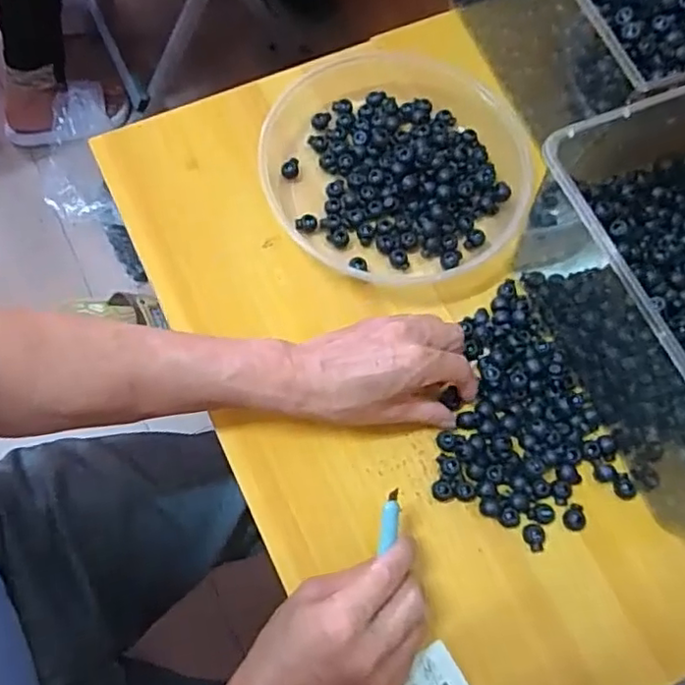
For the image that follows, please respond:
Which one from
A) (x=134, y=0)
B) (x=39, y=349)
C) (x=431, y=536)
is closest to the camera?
(x=39, y=349)

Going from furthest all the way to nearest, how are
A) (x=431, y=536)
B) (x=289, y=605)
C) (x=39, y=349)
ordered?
(x=431, y=536) → (x=289, y=605) → (x=39, y=349)

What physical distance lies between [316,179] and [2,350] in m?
0.315

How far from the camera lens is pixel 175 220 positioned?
555mm

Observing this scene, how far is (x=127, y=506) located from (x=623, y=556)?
0.416 metres

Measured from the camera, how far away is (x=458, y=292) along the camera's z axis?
21.50 inches

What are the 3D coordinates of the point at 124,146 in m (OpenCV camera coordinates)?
(-0.202, -0.180, 0.557)

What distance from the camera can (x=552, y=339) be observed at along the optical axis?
53.0 cm

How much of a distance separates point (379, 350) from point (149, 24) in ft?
4.165

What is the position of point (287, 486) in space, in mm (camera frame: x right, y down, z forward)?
(-45, 112, 480)

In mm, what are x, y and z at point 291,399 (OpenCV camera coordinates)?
(-37, 39, 427)

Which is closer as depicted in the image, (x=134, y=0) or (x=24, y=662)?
(x=24, y=662)

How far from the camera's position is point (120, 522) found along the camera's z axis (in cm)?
55.5

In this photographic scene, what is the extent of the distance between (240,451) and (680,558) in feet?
1.123

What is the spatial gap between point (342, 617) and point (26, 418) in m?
0.237

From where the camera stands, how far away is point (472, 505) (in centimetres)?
48.4

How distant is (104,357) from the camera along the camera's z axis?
0.387m

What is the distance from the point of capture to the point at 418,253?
549mm

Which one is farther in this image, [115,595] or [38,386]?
[115,595]

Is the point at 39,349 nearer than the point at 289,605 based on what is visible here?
Yes

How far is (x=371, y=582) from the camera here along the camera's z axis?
15.51 inches

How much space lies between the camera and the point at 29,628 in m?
0.456

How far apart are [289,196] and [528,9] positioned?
261 millimetres
